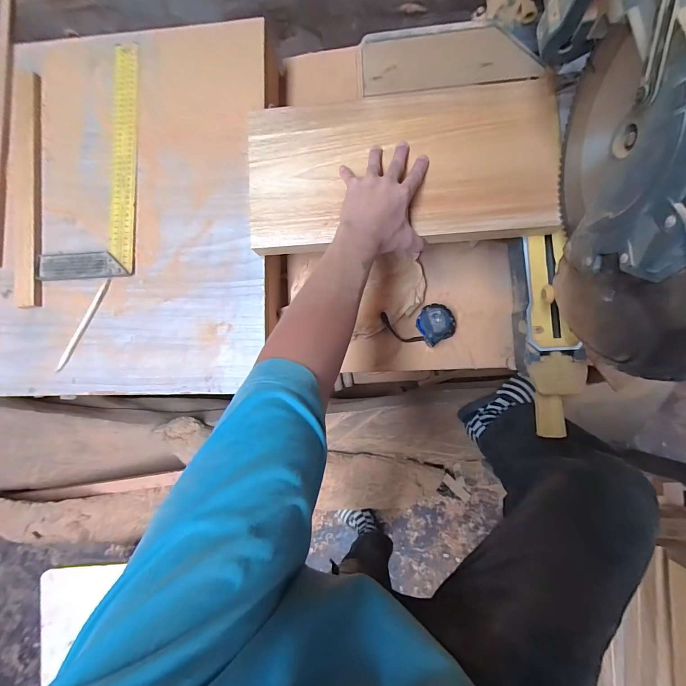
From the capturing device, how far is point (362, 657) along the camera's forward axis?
0.725 feet

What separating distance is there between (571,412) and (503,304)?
1.797 ft

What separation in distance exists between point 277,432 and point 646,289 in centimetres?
31.8

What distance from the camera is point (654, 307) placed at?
28.1 cm

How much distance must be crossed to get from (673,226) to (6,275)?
2.805 ft

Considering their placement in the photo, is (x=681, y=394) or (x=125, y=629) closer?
(x=125, y=629)

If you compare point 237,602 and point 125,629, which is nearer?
point 125,629

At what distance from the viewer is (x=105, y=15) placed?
106.5cm

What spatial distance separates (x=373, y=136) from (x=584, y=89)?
10.10 inches

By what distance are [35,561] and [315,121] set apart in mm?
2242

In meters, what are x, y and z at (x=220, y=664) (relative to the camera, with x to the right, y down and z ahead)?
(-0.056, 0.146, 0.156)

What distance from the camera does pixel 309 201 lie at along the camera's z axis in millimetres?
506

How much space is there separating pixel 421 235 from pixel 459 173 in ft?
0.362

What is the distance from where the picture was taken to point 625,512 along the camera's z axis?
393 millimetres

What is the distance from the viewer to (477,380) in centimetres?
112.3

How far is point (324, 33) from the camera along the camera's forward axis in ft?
3.875

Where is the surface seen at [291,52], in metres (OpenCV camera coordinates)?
(-0.179, -1.010, 1.195)

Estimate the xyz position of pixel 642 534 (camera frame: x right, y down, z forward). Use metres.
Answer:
(0.339, 0.217, 0.390)

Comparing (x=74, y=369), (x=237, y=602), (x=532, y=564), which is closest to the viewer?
(x=237, y=602)

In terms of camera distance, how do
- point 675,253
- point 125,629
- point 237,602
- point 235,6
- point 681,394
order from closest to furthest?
point 125,629, point 237,602, point 675,253, point 235,6, point 681,394

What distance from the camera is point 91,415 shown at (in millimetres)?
1115

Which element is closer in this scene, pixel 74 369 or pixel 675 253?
pixel 675 253

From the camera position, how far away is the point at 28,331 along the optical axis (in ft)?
1.863
